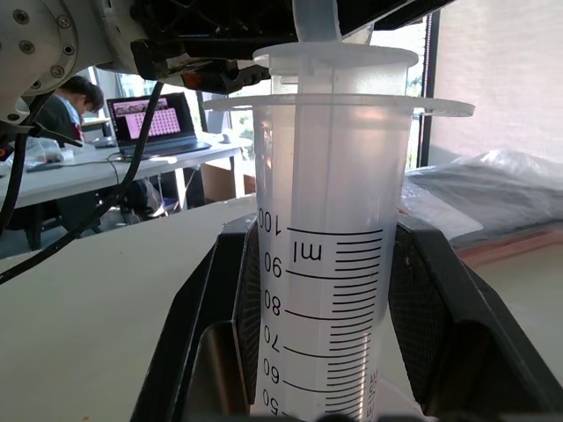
- lens-to-pixel x=286, y=115 distance (meters): 0.072
- pixel x=395, y=116 depth (meters): 0.072
- depth at pixel x=324, y=320 (meters): 0.082
- depth reading for pixel x=217, y=245 (meters): 0.078
- depth of pixel x=268, y=327 (meters): 0.088
- spatial distance pixel x=324, y=320 to pixel x=217, y=245 (meters): 0.031
- measured depth of pixel x=505, y=317 (meters): 0.060
- estimated depth of pixel x=432, y=76 (meters): 0.931
